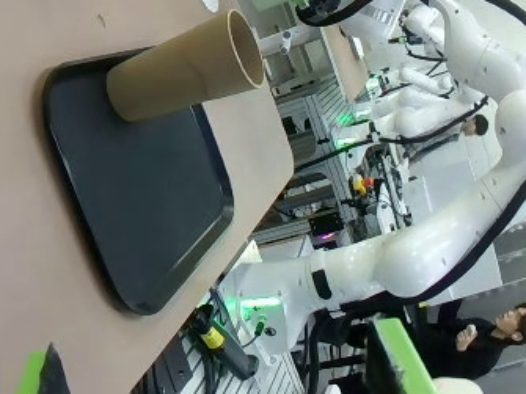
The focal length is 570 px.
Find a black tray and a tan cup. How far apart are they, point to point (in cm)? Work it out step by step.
Black tray: at (142, 212), depth ≈ 61.1 cm
Tan cup: at (189, 62), depth ≈ 55.8 cm
Offset in the image plane ≈ 16.6 cm
Depth offset = 61.1 − 55.8 = 5.3 cm
Total distance = √(offset in the image plane² + depth offset²) = √(16.6² + 5.3²) = 17.4 cm
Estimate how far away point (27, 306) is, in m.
0.413
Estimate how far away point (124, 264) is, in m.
0.550
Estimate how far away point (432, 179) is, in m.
2.705
